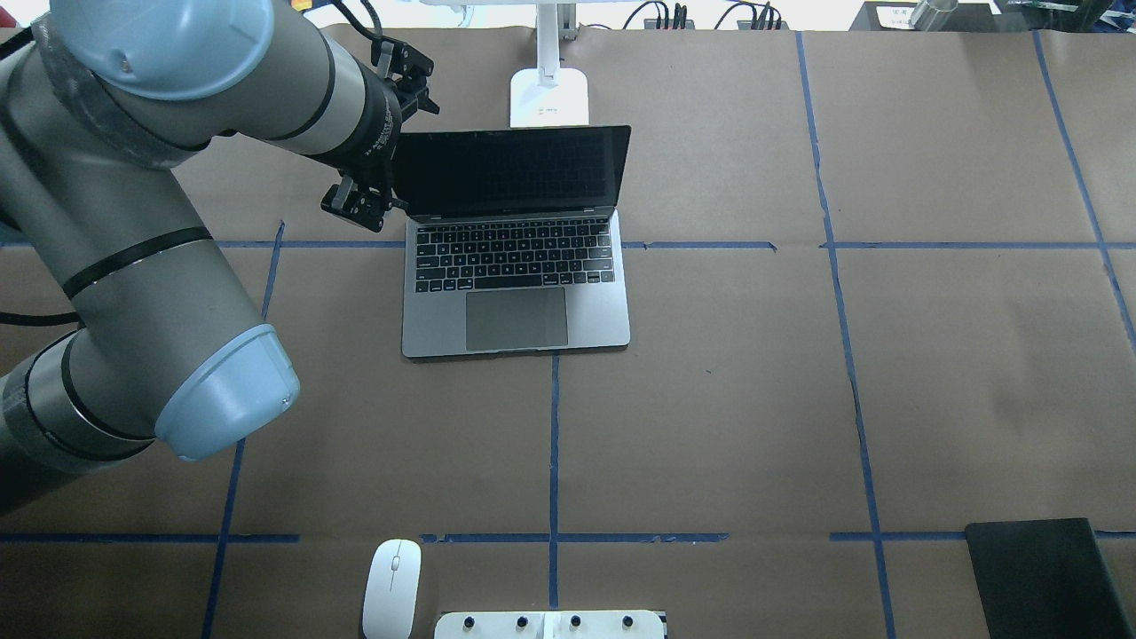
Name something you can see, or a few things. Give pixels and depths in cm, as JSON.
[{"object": "grey laptop", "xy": [509, 239], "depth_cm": 89.3}, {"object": "black mouse pad", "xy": [1042, 578], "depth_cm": 74.4}, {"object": "metal cylinder on box", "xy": [927, 15], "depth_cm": 107.8}, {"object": "white desk lamp", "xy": [550, 94], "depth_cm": 96.7}, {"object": "usb hub with cables", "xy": [679, 11], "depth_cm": 113.3}, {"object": "white computer mouse", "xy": [391, 592], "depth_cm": 71.0}]
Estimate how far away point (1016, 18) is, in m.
1.154
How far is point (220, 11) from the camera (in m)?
0.267
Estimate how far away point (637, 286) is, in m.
0.876
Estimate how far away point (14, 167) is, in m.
0.292
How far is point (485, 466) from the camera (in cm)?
78.8
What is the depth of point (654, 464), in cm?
79.0
